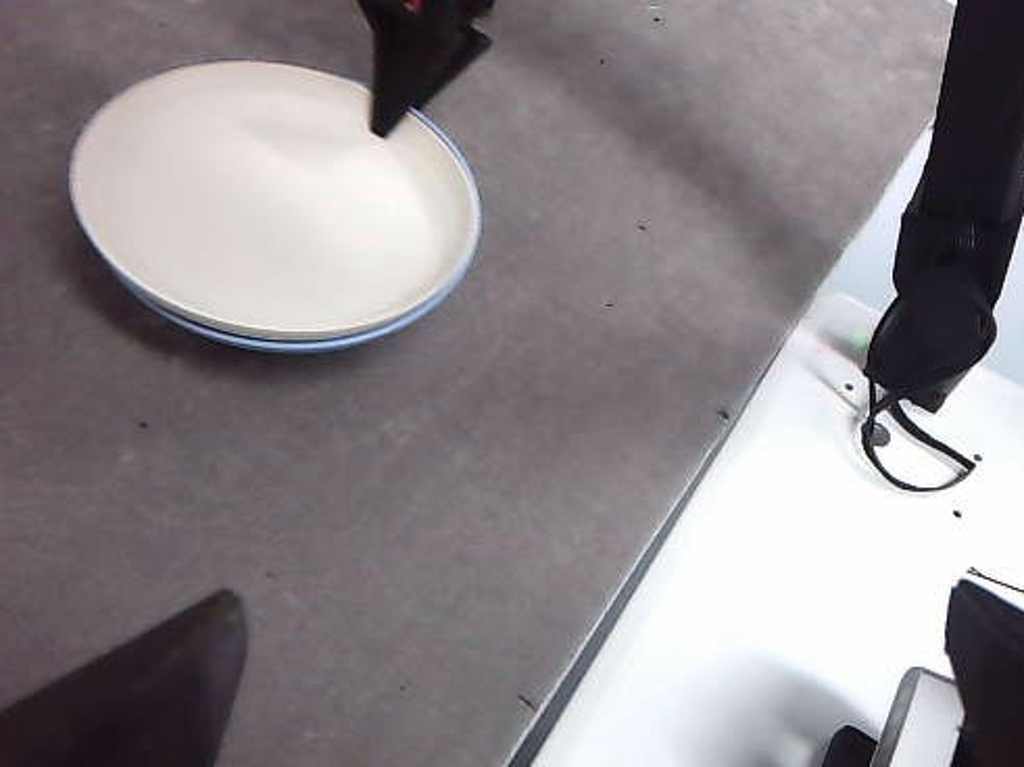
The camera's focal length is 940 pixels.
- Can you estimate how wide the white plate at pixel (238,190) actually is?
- 8.4 inches
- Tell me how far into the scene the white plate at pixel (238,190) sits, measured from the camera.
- 21.6 inches
